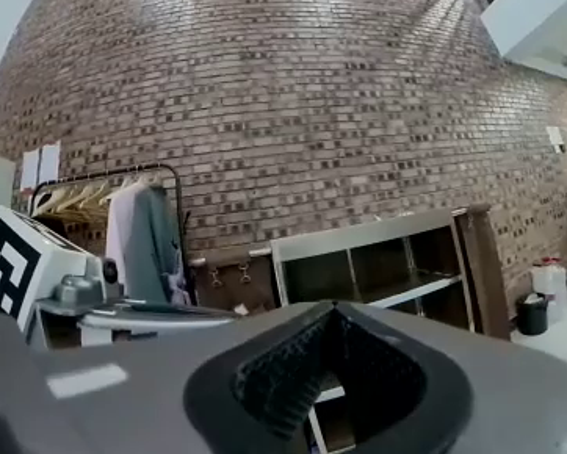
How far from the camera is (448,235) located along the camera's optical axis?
0.871 metres

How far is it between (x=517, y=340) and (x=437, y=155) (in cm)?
154.7

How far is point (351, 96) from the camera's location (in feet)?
4.523

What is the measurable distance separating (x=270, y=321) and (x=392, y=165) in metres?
1.499

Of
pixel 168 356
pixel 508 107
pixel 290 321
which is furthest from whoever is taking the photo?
pixel 508 107

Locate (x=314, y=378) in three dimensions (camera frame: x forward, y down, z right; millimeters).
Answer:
(99, 67, 11)

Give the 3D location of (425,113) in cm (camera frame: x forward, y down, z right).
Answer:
(137.2, -81.1, 100.7)

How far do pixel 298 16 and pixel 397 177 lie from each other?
1472mm

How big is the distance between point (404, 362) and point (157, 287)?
39.35 inches

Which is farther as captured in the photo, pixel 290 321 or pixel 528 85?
pixel 528 85

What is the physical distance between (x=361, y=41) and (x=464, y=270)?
1.738 m

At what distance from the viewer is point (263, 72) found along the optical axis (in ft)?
4.552

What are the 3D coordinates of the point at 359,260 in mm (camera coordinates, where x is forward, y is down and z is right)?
(1261, 194, 408)

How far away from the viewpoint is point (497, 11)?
3.868 feet

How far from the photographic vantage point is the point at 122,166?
4.507 feet

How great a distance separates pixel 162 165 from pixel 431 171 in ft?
5.331

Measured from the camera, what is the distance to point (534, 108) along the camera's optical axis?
4.489ft

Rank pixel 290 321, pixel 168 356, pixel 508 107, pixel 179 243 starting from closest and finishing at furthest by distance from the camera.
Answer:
1. pixel 168 356
2. pixel 290 321
3. pixel 179 243
4. pixel 508 107

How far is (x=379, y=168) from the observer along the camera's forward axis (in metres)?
1.360

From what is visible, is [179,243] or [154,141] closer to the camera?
[179,243]

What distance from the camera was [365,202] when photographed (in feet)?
4.446

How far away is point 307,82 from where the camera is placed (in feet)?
4.542
